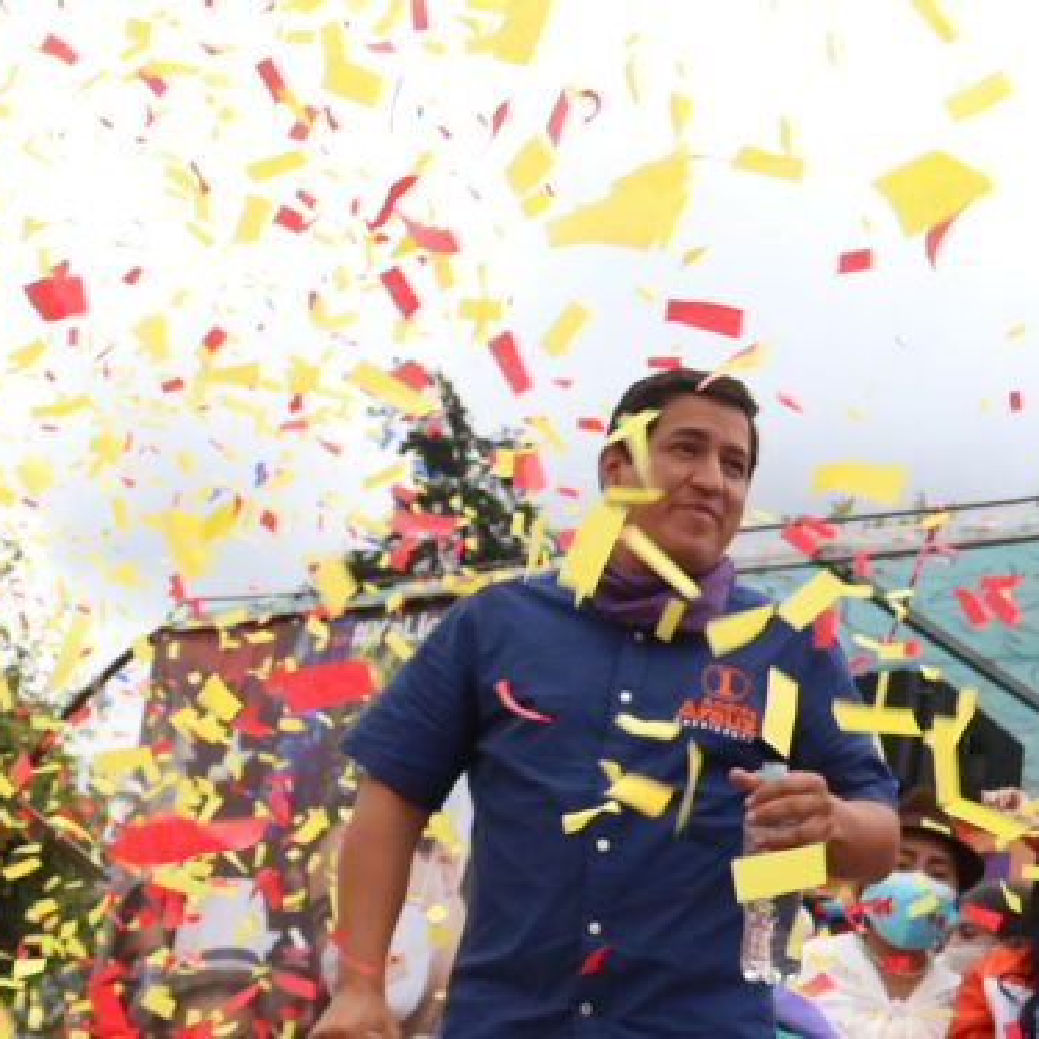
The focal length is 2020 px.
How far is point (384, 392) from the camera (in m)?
5.314
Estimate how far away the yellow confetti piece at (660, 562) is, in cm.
276.2
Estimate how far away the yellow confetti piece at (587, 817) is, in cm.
261.3
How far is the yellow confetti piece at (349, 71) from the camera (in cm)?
425.4
